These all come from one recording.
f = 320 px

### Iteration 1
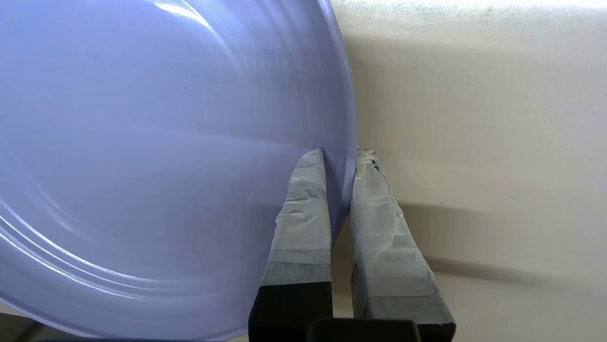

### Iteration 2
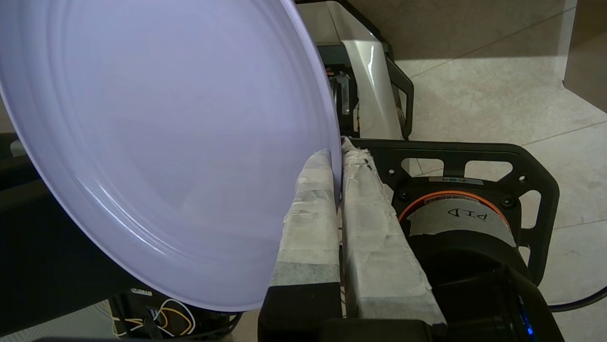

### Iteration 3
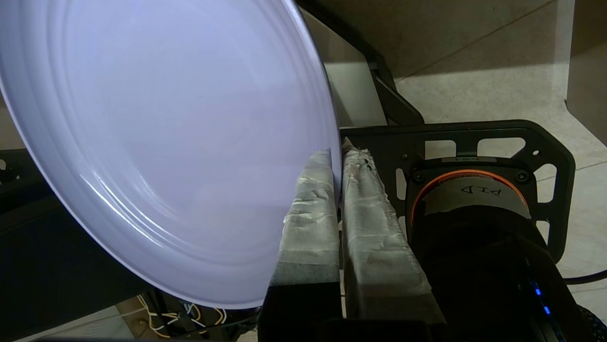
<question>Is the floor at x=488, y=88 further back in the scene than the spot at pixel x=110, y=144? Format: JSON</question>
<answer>{"value": true}</answer>
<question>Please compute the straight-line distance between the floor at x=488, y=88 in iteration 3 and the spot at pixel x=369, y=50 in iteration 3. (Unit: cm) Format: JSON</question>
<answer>{"value_cm": 26.5}</answer>
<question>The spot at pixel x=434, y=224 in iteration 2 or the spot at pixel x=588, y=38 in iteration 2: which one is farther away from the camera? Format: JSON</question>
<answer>{"value": "spot at pixel x=588, y=38 in iteration 2"}</answer>
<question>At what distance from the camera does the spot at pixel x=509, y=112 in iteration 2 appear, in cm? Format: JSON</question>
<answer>{"value_cm": 87.7}</answer>
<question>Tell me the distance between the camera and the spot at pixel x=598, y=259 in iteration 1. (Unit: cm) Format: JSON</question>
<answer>{"value_cm": 13.2}</answer>
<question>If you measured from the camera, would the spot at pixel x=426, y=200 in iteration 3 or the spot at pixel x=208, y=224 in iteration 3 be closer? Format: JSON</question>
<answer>{"value": "spot at pixel x=208, y=224 in iteration 3"}</answer>
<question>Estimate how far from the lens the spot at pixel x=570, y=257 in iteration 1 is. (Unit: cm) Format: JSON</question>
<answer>{"value_cm": 13.3}</answer>
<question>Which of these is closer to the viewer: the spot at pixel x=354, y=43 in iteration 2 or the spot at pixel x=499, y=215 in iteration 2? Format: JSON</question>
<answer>{"value": "spot at pixel x=499, y=215 in iteration 2"}</answer>
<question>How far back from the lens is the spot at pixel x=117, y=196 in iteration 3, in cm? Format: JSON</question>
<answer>{"value_cm": 23.1}</answer>
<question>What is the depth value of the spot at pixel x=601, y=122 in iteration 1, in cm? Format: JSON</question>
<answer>{"value_cm": 11.2}</answer>
